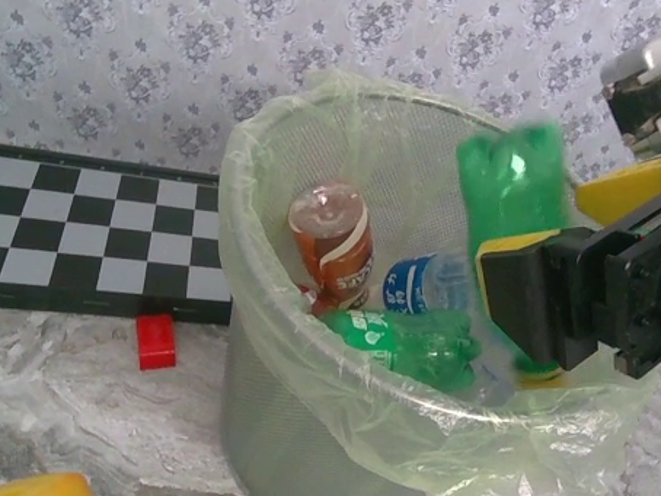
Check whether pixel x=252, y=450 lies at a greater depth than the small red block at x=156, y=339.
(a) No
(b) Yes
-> (a) No
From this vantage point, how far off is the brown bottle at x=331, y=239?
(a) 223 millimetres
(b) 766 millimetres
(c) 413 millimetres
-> (c) 413 millimetres
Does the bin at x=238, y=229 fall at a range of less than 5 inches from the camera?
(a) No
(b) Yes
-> (a) No
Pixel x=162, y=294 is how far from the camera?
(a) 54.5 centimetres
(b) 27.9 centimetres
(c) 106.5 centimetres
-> (a) 54.5 centimetres
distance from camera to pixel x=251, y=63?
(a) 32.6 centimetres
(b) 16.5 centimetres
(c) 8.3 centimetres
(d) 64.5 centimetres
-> (d) 64.5 centimetres
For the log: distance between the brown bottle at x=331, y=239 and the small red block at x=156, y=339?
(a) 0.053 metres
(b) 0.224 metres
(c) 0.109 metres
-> (b) 0.224 metres
